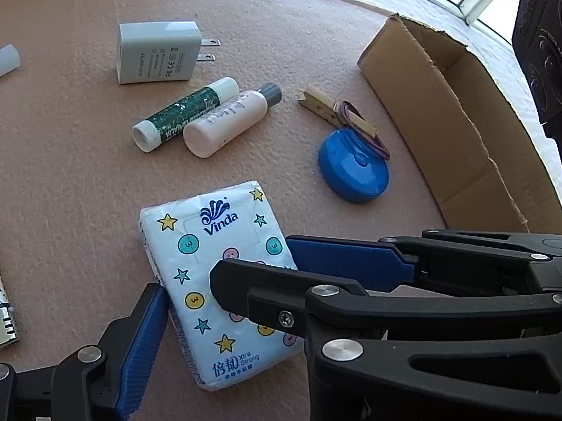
> Which object has less sideways clearance from the picture's right border, the blue disc or the white charger? Return JSON.
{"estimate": "the blue disc"}
> Suppose the blue disc leans over sideways onto the white charger. Which side of the blue disc should be propped, left or right, camera's view? Return JSON.
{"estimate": "left"}
